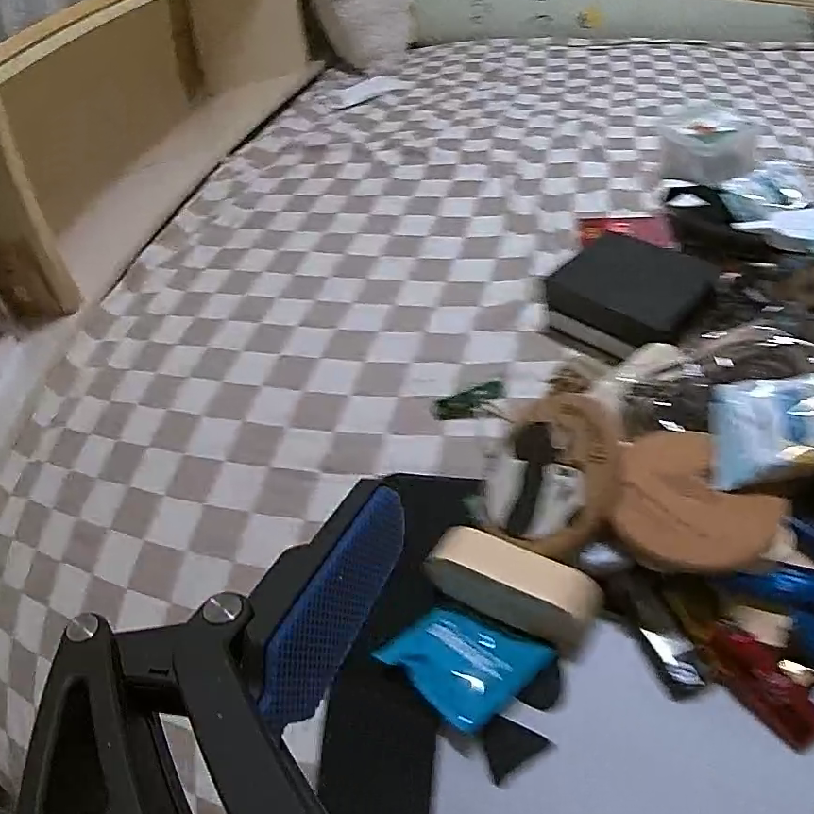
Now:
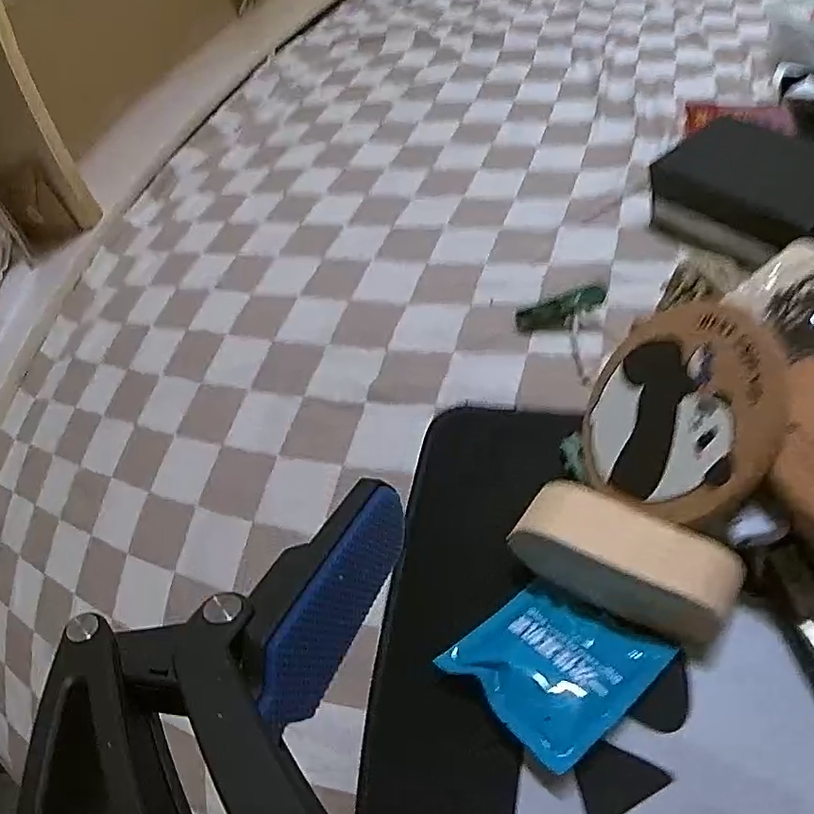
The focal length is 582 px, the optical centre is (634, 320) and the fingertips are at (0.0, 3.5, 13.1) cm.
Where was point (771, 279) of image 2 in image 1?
[626, 374]
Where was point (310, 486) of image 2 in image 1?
[278, 535]
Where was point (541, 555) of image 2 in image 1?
[447, 576]
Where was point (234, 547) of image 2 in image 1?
[219, 581]
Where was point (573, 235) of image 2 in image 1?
[482, 339]
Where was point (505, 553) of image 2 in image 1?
[422, 577]
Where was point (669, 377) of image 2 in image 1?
[541, 450]
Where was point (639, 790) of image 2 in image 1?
[525, 751]
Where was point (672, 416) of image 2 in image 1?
[540, 478]
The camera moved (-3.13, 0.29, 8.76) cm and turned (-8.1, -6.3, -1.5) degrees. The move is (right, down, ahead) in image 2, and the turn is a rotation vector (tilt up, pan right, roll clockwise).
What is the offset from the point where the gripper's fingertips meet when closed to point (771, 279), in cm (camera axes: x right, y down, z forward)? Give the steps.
In image 1: (626, 374)
Lens distortion: small
Corrected for the turn = (626, 374) rotated by (8.1, 6.3, 1.5) degrees = (690, 292)
Shift in x = 690 - 771 = -81 px
Pixels from centre = 690 - 634 = 56 px
Depth = (focal length · move right - pixels from centre · move ahead) / shift = (582 · (-3.13) - 56 · 8.76) / (-81) = (-1821.66 - 490.56) / (-81) = -2312.22 / (-81) = 28.5 cm
Right of the camera ≈ 6.9 cm
Down from the camera ≈ -2.0 cm
From the fingertips = (right, down, depth) - fingertips = (6.9, -2.0, 28.5) - (0.0, 3.5, 13.1) = (6.9, -5.5, 15.4) cm
Between the fingers? no
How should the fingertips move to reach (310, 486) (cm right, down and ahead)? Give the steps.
In image 1: (278, 535)
Lens distortion: too large to triangulate
Depth ≈ 24.0 cm
Right of the camera ≈ -15.6 cm
Down from the camera ≈ 8.0 cm
From the fingertips = (right, down, depth) - fingertips = (-15.6, 8.0, 24.0) - (0.0, 3.5, 13.1) = (-15.6, 4.5, 10.9) cm
Between the fingers? no
